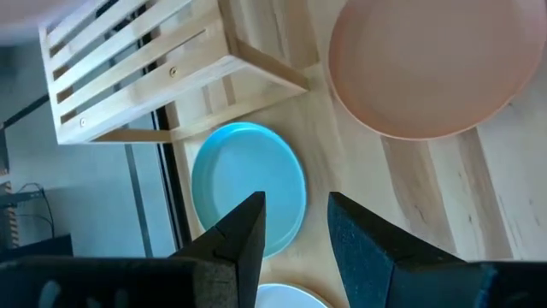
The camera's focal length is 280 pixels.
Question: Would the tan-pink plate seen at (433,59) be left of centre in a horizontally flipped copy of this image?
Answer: yes

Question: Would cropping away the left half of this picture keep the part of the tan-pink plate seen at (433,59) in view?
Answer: yes

